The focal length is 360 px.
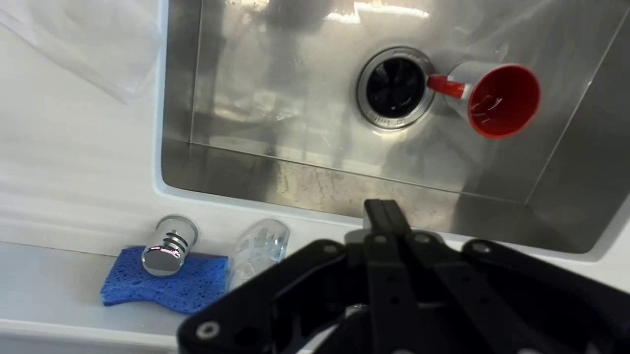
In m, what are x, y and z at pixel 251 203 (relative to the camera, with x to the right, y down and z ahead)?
(-0.075, 0.028, 0.414)

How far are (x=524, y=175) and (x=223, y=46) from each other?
0.516m

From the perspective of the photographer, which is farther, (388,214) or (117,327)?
(117,327)

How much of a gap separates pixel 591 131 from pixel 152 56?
1.921 feet

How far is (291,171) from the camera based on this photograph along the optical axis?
53.1 centimetres

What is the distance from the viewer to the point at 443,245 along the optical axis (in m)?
0.125

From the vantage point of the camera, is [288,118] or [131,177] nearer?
[131,177]

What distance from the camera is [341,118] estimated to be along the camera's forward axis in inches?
21.60

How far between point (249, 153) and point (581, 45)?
50.5cm

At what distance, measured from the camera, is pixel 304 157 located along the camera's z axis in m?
0.569

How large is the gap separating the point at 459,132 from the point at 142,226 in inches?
18.40

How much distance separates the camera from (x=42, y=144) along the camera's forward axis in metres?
0.356

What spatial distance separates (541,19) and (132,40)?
513mm

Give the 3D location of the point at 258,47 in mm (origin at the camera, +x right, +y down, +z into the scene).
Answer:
(-81, -181, 495)

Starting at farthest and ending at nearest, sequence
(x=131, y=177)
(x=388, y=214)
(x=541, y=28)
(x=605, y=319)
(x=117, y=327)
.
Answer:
(x=541, y=28) → (x=131, y=177) → (x=117, y=327) → (x=388, y=214) → (x=605, y=319)

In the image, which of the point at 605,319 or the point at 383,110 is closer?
the point at 605,319

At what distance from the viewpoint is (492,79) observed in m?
0.466

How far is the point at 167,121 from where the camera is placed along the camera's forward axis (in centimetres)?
39.3

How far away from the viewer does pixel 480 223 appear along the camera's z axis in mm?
522

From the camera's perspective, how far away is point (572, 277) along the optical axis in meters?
0.106

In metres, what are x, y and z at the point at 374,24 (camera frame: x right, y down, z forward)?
(0.078, -0.211, 0.493)

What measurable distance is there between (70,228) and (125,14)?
0.239m

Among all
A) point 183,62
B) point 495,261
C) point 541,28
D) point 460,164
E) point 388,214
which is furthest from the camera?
point 460,164
